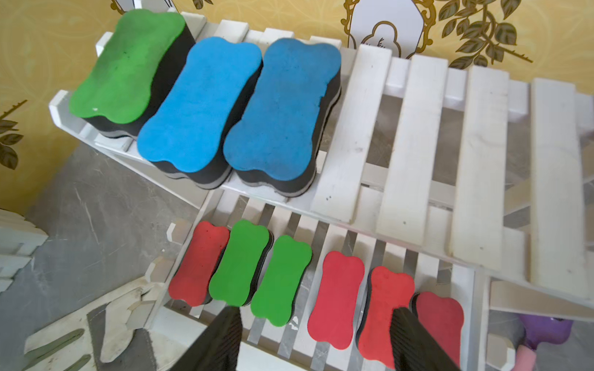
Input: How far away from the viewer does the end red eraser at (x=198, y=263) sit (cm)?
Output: 24.3 cm
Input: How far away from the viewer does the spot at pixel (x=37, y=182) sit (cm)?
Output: 51.8 cm
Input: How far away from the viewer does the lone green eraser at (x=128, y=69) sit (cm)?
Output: 13.0 cm
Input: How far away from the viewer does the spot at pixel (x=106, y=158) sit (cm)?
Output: 49.3 cm
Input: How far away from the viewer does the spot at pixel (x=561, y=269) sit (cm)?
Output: 9.3 cm
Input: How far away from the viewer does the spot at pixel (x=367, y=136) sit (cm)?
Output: 12.5 cm
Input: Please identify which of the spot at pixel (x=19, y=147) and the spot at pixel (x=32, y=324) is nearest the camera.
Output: the spot at pixel (x=32, y=324)
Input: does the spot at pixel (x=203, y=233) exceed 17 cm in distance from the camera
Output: yes
